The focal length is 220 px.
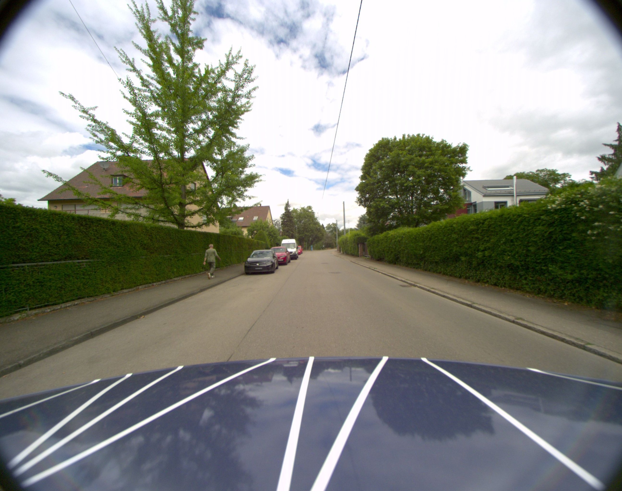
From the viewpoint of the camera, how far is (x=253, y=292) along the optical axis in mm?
8400

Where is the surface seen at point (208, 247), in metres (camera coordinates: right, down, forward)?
(-6.12, -0.03, 12.84)

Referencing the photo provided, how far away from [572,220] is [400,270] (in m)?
9.14

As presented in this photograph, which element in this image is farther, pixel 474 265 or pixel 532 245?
pixel 474 265

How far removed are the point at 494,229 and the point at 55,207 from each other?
105 feet

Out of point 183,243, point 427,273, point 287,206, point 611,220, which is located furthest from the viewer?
point 287,206

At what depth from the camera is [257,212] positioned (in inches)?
2079

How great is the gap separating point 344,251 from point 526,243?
3242 centimetres

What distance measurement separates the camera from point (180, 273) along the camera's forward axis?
33.5ft

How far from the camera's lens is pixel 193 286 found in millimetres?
9304

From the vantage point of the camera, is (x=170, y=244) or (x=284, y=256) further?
(x=284, y=256)

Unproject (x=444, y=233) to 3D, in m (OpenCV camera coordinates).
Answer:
(5.41, -0.58, 8.96)

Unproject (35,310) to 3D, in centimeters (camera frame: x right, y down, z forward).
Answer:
(-620, 140, 489)

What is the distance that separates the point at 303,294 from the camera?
307 inches

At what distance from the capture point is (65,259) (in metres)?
5.50

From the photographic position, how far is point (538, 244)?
5.23 m

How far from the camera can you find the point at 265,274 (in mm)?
13379

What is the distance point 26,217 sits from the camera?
470cm

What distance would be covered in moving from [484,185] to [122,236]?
155ft

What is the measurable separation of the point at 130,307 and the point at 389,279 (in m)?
10.4

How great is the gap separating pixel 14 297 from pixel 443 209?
21.2 metres

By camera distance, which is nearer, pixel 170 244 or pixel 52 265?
pixel 52 265

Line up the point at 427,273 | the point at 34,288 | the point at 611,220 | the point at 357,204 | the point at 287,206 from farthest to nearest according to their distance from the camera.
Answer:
1. the point at 287,206
2. the point at 357,204
3. the point at 427,273
4. the point at 34,288
5. the point at 611,220
